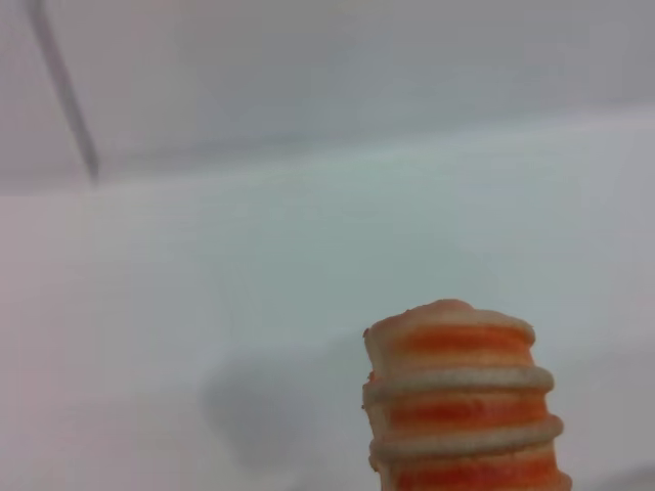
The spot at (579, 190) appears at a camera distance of 42.1 cm.
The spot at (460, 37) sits 41.9 cm from the camera.
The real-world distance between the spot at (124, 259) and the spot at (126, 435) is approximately 12.0 cm.
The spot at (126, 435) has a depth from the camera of 31.0 cm.
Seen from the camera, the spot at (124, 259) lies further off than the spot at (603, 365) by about 7.3 cm.
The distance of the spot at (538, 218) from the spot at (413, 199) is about 8.1 cm.
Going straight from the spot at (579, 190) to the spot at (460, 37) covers 13.0 cm.
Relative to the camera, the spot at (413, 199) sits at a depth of 42.0 cm.
